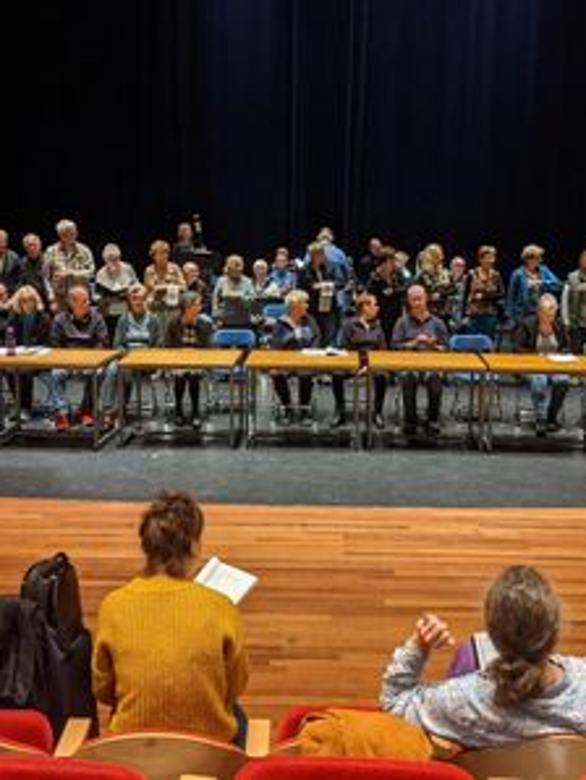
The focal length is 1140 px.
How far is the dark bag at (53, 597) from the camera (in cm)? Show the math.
Edge pixels: (33, 563), (72, 641)
Actual size ≈ 25.1 cm
Apparent size = √((72 - 33)² + (641 - 563)²) = 87 px
Distance = focal length · actual size / apparent size = 1140 · 25.1 / 87 = 328.9 cm
